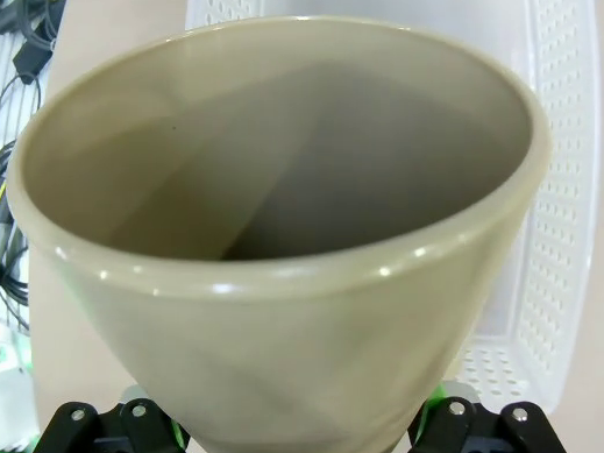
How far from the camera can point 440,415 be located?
92 mm

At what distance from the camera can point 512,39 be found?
0.247 metres

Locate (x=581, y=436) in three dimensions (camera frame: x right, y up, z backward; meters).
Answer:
(0.213, -0.159, -0.245)

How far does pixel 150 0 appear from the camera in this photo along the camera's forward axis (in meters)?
0.305

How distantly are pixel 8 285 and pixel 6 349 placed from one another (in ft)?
0.327

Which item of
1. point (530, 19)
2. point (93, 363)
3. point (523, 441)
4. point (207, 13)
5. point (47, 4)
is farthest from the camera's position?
point (47, 4)

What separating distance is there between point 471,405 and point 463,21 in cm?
25.4

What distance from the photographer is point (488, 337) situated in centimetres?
25.9

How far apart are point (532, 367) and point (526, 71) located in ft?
0.627

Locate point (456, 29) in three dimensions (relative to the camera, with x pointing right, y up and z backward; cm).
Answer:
(10.6, 13.4, -25.5)

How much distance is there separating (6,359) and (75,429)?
1.950 feet

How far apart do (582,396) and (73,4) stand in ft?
1.789

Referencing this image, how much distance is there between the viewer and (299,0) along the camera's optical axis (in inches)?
10.95

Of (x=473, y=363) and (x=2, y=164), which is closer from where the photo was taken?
(x=473, y=363)

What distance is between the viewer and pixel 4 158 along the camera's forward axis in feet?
1.620

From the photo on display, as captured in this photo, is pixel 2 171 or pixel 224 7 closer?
pixel 224 7

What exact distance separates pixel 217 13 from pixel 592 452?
0.408 metres

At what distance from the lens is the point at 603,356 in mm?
241

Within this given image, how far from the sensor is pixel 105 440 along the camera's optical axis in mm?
85

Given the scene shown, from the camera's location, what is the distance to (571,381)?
246 millimetres

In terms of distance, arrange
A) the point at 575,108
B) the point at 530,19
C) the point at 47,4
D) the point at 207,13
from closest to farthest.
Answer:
the point at 575,108, the point at 207,13, the point at 530,19, the point at 47,4

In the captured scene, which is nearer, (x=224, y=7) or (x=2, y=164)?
(x=224, y=7)

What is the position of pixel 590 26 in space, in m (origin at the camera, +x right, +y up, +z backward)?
(0.141, 0.097, -0.156)
